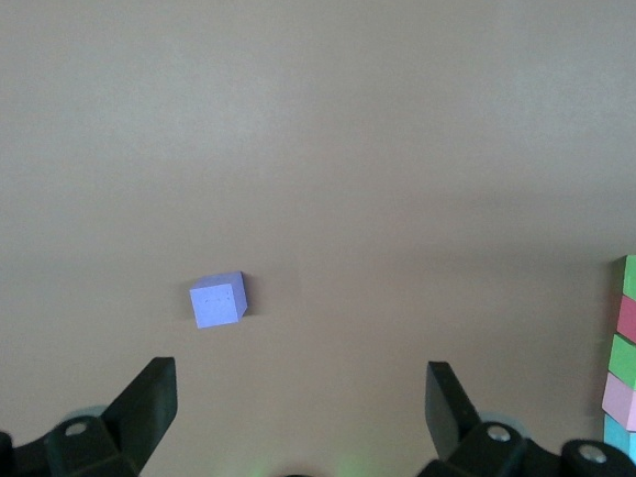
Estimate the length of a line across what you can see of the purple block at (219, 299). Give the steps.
Real size ≈ 8.1 cm
Edges: (191, 305), (246, 295)
Apparent size = √((246 - 191)² + (305 - 295)²) = 56 px
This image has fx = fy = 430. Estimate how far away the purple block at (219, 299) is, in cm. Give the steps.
Distance from the camera = focal length × real size / apparent size = 430 × 8.1 / 56 = 62.2 cm
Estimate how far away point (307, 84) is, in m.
0.604
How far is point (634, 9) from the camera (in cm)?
57.1
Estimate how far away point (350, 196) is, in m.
0.630
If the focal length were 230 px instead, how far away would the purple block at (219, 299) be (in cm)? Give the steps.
Distance from the camera = focal length × real size / apparent size = 230 × 8.1 / 56 = 33.3 cm
